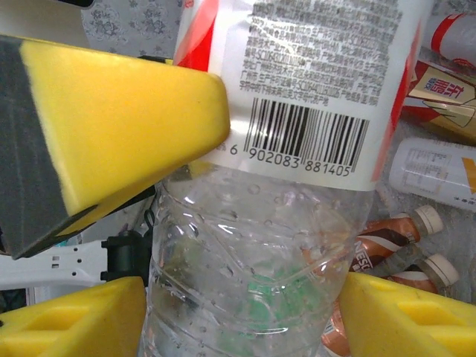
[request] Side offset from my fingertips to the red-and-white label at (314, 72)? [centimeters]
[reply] Right: 1.5 centimeters.
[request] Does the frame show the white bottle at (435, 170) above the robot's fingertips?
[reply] Yes.
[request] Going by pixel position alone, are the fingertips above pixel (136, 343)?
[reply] Yes.
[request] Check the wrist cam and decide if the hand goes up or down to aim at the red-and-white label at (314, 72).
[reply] Up.
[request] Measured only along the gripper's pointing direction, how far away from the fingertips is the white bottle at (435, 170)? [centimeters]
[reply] 20.6 centimeters.
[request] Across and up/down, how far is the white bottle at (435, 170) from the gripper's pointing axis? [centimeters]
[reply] Right: 20.5 centimeters and down: 4.9 centimeters.
